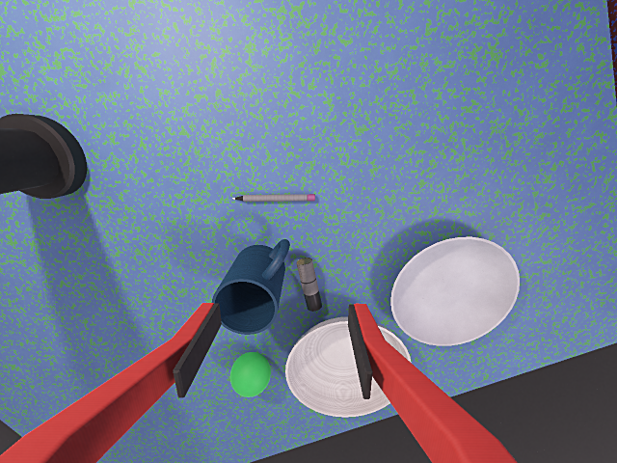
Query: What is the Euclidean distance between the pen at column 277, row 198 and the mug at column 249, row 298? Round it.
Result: 13 cm
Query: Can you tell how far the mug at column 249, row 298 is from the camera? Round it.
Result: 33 cm
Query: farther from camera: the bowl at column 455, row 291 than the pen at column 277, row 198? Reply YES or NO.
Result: YES
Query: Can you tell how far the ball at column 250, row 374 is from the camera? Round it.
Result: 35 cm
